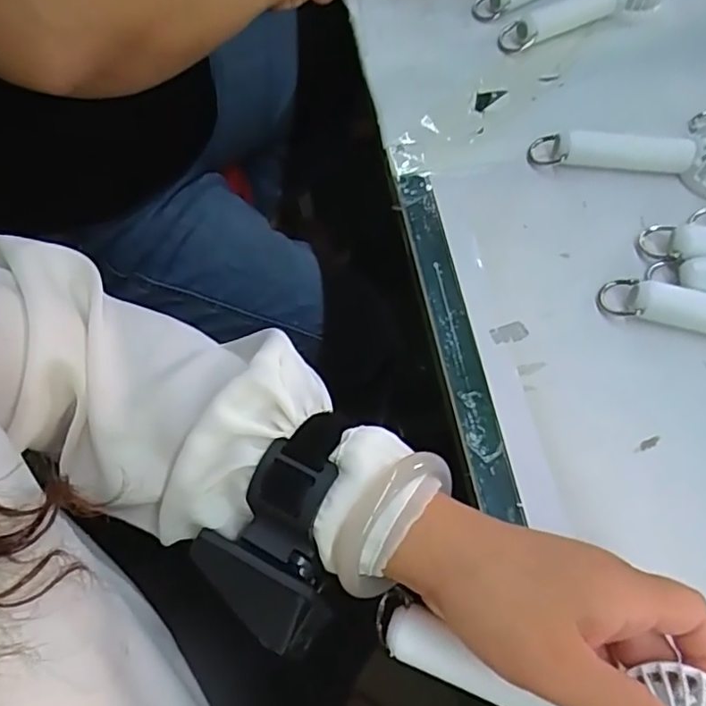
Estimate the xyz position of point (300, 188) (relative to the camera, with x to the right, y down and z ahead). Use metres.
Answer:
(-0.091, -0.287, 1.033)

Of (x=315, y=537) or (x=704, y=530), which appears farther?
(x=704, y=530)

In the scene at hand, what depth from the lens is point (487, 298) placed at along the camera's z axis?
395 millimetres

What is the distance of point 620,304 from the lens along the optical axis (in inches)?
15.16

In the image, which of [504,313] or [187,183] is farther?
[187,183]

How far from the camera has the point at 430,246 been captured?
416 millimetres

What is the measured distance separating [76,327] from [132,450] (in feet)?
0.210

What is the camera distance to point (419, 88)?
1.577ft

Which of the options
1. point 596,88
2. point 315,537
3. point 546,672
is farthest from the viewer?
point 596,88

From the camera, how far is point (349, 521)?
0.842 ft

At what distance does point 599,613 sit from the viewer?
0.735 ft

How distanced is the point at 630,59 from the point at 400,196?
0.261 m

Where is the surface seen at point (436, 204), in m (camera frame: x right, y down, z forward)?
(0.061, -0.108, 0.431)

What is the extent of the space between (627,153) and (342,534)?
355 millimetres

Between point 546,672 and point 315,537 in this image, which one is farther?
point 315,537

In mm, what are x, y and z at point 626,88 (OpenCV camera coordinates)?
(235, -227, 505)

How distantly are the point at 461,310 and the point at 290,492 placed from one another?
0.604 ft

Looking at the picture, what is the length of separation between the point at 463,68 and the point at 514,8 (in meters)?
0.091

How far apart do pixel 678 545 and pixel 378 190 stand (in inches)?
33.85

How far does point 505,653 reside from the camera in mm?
225

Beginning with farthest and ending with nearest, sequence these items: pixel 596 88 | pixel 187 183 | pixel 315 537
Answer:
pixel 187 183, pixel 596 88, pixel 315 537

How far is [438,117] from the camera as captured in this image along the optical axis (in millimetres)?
471

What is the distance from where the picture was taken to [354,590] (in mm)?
271
